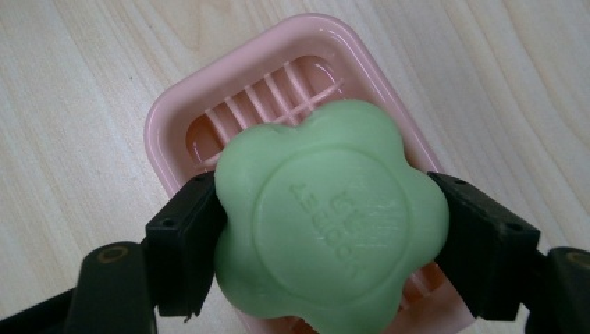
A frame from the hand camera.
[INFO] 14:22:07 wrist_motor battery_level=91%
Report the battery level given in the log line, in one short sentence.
The battery level is 91%.
Where along the depth axis is the green flower-shaped soap located at 327,215, counting from the camera, in cm? Roughly is fine.
The green flower-shaped soap located at 327,215 has a depth from the camera of 7 centimetres.
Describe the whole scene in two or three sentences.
A green, flower-shaped bar that looks like soap is between two black gripper fingers. Beneath it is a pink, slatted dish with rounded corners. The dish is on a pale surface with a wood grain pattern.
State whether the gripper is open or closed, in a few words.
Open, with an object between its fingers.
Find the distance between the pink slatted soap dish located at 278,89 and the camera. I need it in cm. Roughly is fine.
From the lens, the pink slatted soap dish located at 278,89 is about 12 centimetres away.
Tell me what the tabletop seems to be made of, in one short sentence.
The tabletop seems to be made of light wood or a wood-look laminate.
